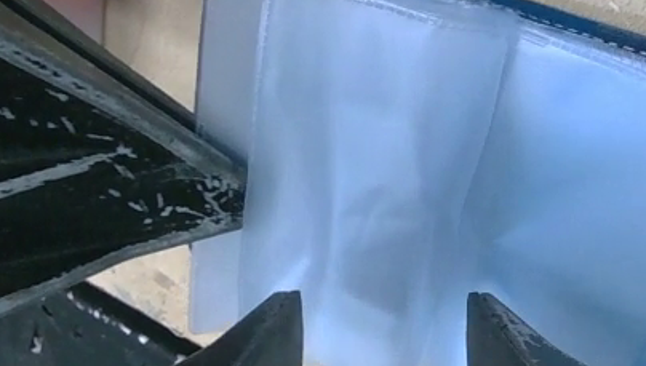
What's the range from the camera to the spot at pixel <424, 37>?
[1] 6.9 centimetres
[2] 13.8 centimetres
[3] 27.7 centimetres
2
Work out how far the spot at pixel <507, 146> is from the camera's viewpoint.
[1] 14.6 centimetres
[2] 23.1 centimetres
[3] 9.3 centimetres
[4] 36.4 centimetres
1
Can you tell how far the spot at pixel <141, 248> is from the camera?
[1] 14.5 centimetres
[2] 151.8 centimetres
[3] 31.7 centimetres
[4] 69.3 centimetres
1
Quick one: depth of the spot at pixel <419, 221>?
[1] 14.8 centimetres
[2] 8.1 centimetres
1
